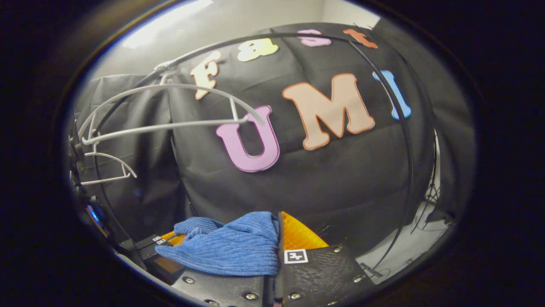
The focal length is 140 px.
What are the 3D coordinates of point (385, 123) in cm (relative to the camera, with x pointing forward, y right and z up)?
(44.6, 51.5, 17.8)

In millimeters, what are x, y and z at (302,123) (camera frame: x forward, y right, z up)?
(523, 120, 156)

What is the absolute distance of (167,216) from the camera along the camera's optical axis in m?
0.520

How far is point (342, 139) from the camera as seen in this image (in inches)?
20.00

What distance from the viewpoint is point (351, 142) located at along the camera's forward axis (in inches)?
19.76

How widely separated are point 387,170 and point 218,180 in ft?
2.749

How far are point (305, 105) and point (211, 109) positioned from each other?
46.7 cm

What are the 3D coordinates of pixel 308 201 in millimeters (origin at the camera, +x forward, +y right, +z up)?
(566, 158, -222)

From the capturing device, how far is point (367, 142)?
484 mm

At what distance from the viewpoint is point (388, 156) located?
1.507 ft

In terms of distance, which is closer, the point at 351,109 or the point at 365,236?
the point at 351,109

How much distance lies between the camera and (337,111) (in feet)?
1.583

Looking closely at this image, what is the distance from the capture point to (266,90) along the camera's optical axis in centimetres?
53.3

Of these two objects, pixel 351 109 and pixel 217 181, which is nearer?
pixel 351 109

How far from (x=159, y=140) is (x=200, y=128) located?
25.4 centimetres

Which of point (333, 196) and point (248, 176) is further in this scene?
point (248, 176)

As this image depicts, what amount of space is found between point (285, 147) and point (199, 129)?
0.474 meters

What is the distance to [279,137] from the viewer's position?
559mm

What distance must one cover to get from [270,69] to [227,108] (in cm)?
29.8

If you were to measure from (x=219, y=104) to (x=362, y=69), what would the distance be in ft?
2.490

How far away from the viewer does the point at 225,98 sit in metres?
0.584
